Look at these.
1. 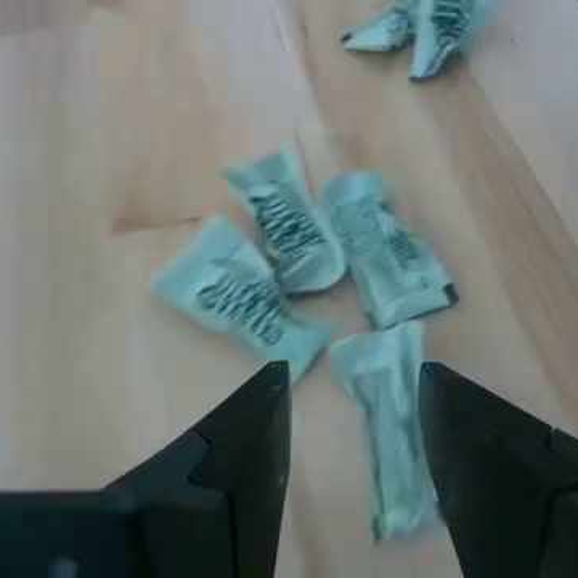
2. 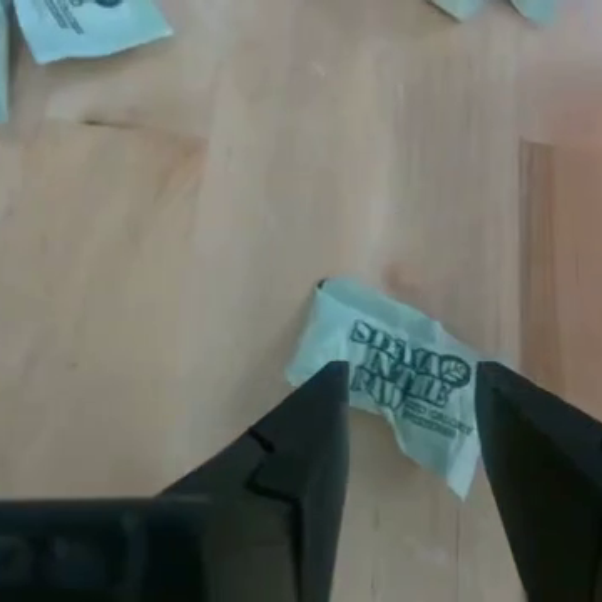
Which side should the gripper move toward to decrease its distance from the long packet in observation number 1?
right

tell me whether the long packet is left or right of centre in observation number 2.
left

